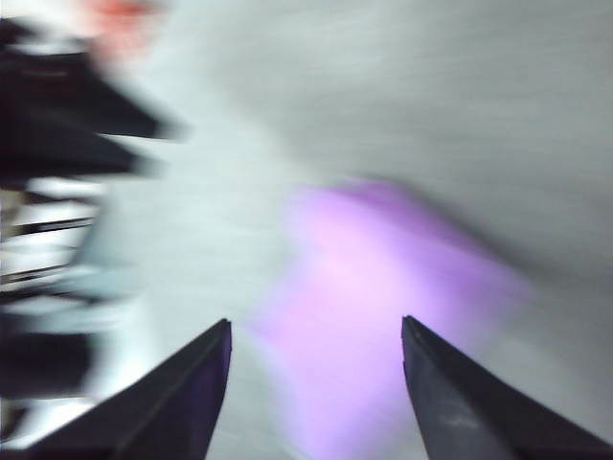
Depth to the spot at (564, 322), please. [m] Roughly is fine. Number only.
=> 0.17
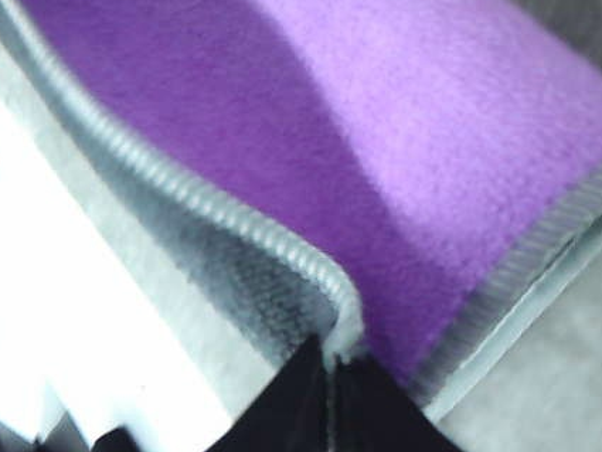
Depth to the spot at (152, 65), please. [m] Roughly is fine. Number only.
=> 0.17
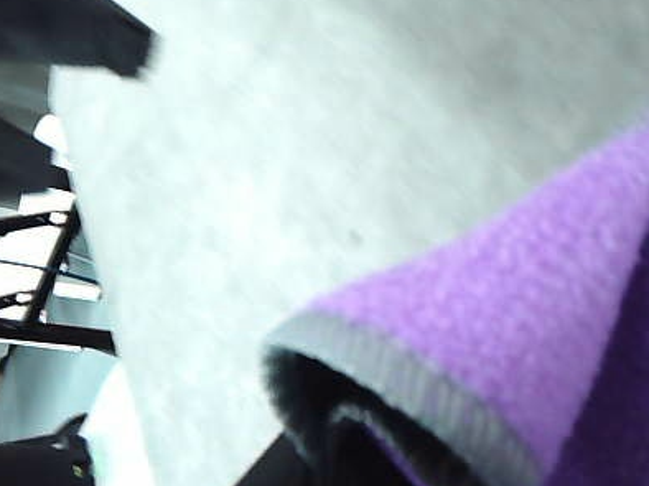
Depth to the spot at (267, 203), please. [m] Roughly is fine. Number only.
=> 0.28
